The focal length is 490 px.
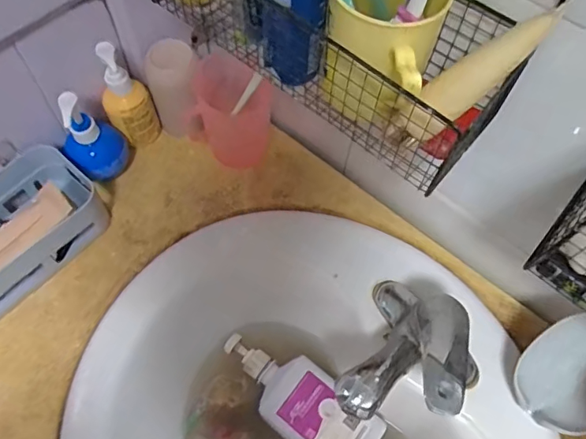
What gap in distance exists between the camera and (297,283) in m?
0.577

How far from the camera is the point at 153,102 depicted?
0.573m

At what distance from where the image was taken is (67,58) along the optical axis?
0.492m

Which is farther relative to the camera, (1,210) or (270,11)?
(1,210)

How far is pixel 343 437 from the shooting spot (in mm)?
511

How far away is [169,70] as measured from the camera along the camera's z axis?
0.556m

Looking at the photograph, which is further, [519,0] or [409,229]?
[409,229]

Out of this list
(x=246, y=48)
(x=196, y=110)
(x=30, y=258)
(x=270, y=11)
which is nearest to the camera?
(x=270, y=11)

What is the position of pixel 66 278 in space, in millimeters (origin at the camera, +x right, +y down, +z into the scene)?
(-245, 64, 523)

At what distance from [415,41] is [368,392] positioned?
0.294 meters

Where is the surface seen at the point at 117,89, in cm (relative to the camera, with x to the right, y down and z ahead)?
(-19.3, -14.3, 53.2)

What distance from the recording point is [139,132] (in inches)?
22.80

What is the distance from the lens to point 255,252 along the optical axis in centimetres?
56.1

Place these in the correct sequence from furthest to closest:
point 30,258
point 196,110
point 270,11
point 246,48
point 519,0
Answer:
point 196,110
point 30,258
point 246,48
point 270,11
point 519,0

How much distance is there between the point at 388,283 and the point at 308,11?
29.8 cm

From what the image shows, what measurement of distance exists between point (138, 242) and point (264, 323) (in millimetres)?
175

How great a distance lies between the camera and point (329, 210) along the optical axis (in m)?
0.574

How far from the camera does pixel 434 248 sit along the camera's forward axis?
0.567 meters

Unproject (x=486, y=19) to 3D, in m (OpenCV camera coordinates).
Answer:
(0.139, -0.144, 0.350)

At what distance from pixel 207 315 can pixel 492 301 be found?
313mm

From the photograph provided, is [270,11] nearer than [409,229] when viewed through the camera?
Yes

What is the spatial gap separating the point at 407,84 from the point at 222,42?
19.1cm

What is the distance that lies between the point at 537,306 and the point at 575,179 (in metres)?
0.199
